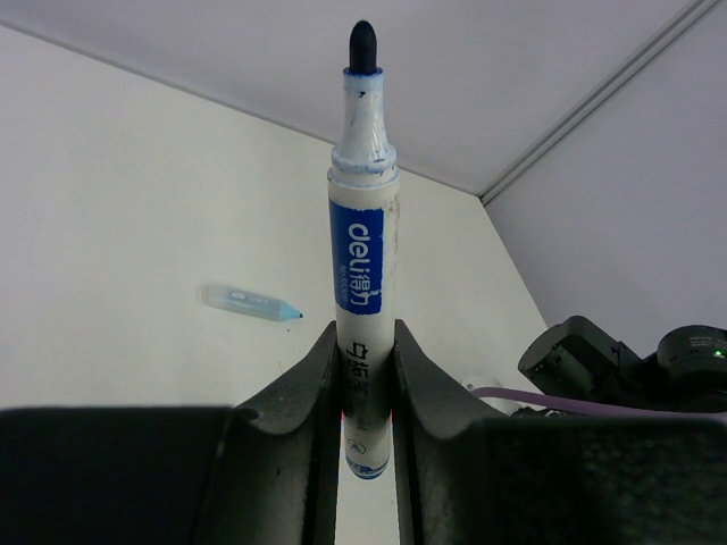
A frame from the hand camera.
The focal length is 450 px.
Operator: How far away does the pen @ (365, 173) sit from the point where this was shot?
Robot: 8.8 centimeters
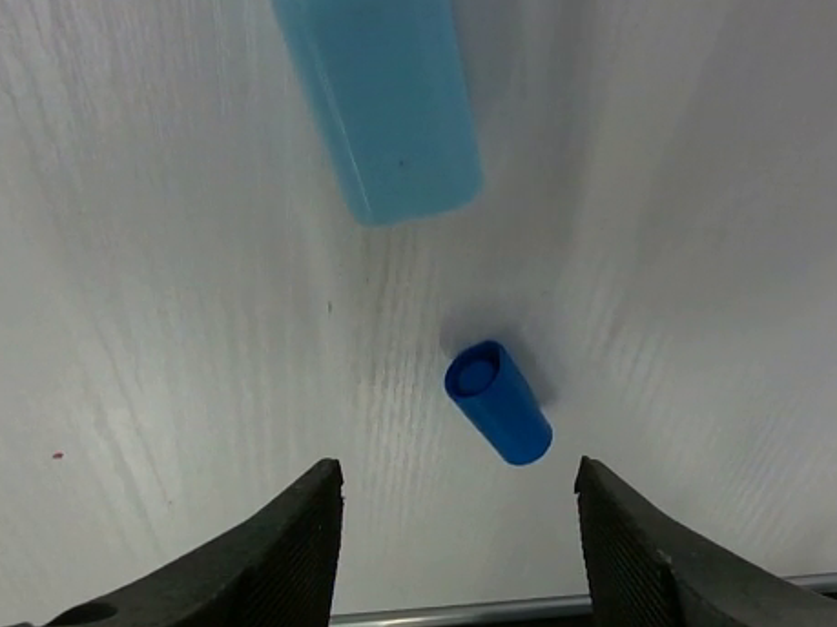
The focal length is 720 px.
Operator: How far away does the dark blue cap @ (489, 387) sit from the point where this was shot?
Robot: 15.8 centimeters
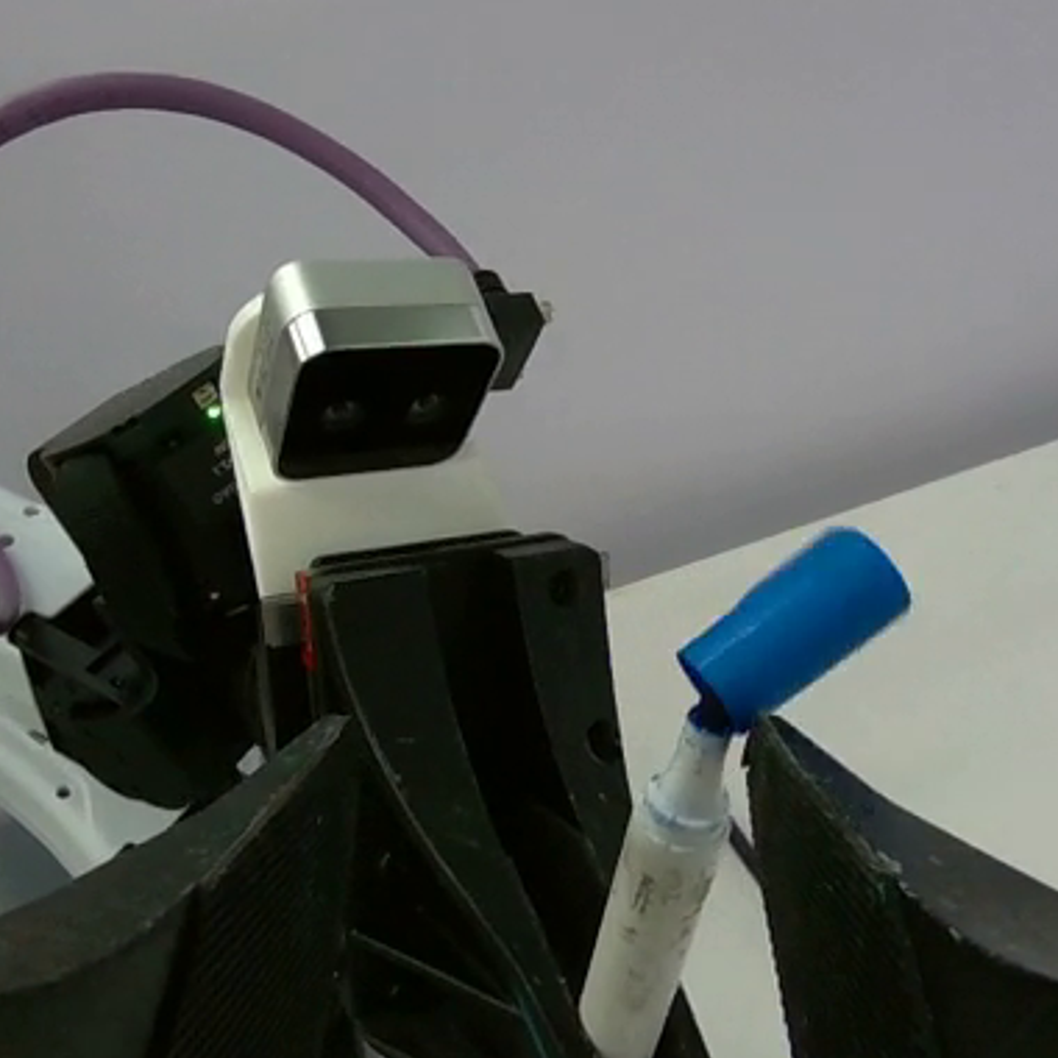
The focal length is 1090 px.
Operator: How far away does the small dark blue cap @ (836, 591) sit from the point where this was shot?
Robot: 13.3 centimeters
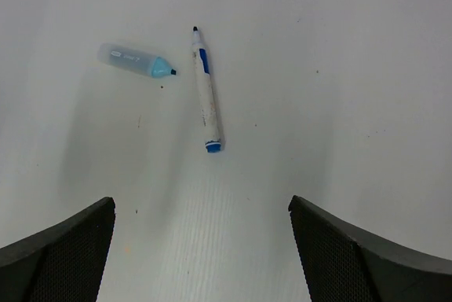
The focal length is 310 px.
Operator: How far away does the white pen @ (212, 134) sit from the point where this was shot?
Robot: 30.3 centimeters
